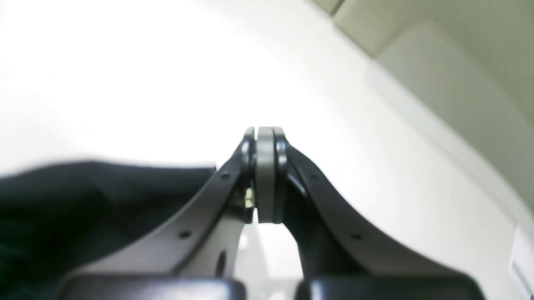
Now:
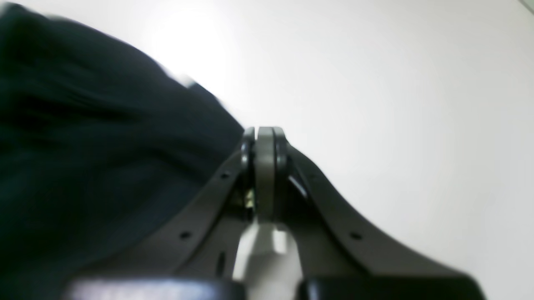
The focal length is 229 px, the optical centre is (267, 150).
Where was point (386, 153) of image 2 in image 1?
hidden
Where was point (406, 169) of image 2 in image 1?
hidden
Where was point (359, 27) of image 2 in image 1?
[313, 126]
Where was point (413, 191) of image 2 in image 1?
hidden
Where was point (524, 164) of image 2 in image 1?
[393, 233]
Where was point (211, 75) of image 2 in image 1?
[203, 148]
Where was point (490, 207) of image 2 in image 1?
hidden
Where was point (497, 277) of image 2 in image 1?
out of view
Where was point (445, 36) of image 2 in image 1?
[362, 142]
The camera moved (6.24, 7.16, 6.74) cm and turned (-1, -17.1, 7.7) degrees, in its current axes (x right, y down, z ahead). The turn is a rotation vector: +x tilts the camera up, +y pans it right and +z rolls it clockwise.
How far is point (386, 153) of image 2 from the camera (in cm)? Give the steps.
Same point in image 1: hidden, so can't triangulate
Estimated depth ≈ 19.9 cm
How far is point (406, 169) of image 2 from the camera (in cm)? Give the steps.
Same point in image 1: hidden, so can't triangulate
Estimated depth ≈ 19.5 cm
